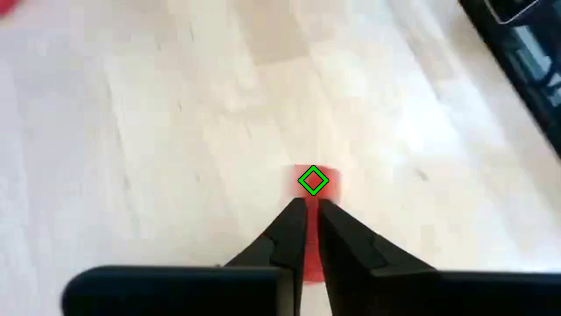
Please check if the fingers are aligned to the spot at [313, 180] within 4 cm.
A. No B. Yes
B
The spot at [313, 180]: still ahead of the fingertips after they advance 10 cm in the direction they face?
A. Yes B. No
B
